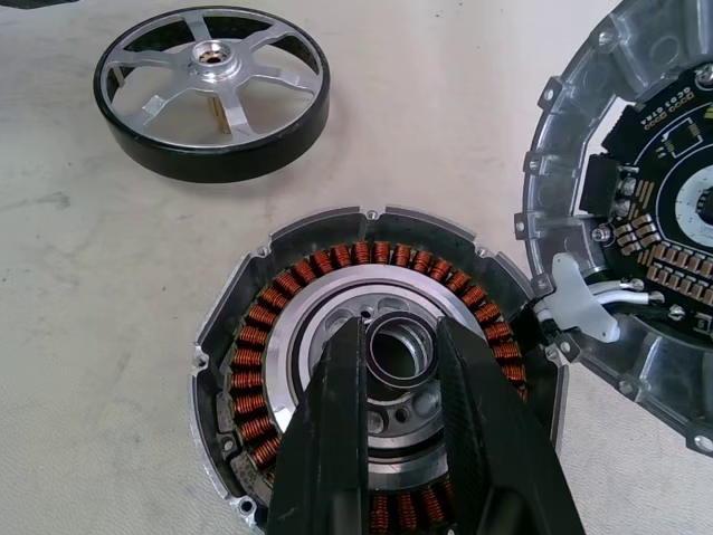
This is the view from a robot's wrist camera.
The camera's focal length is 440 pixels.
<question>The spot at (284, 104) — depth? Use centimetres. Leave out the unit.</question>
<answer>18.5</answer>
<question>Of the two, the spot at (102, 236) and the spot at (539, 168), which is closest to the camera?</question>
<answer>spot at (539, 168)</answer>
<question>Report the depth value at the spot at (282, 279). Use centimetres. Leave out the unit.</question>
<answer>12.1</answer>
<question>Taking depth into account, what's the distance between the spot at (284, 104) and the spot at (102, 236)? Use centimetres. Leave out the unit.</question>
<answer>8.9</answer>
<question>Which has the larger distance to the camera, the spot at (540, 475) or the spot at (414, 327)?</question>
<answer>spot at (414, 327)</answer>
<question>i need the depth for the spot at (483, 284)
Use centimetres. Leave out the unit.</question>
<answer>12.8</answer>
